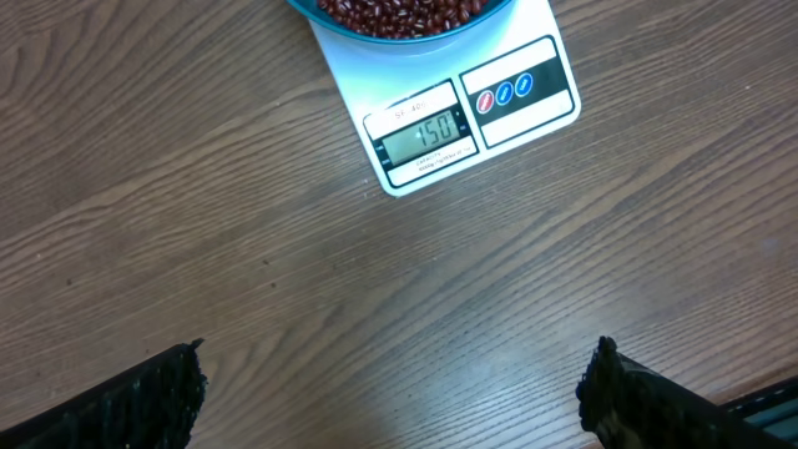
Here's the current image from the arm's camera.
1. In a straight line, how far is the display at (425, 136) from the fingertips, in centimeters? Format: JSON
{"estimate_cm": 21.8}
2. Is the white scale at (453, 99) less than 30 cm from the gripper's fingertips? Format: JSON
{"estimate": true}
